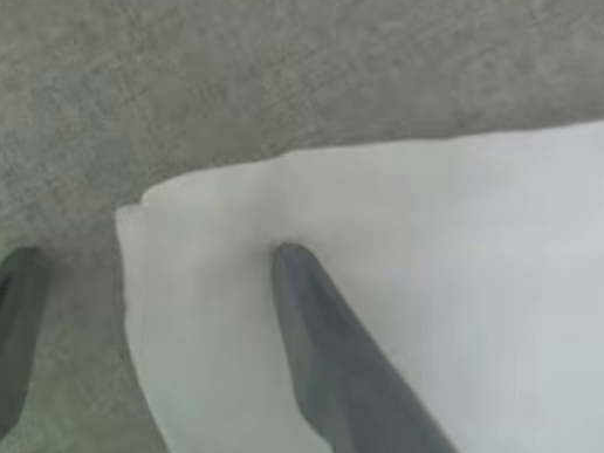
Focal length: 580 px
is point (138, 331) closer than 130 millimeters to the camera yes
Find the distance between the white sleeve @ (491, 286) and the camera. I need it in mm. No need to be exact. About 109 millimeters.
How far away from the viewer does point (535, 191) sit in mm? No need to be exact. Somewhere near 108 millimeters.
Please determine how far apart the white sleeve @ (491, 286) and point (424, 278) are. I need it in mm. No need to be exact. approx 12 millimeters
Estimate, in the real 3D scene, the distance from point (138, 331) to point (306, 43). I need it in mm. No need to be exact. Best guess: 58 millimeters.
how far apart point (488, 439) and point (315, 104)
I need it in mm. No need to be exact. It comes to 68 millimeters.
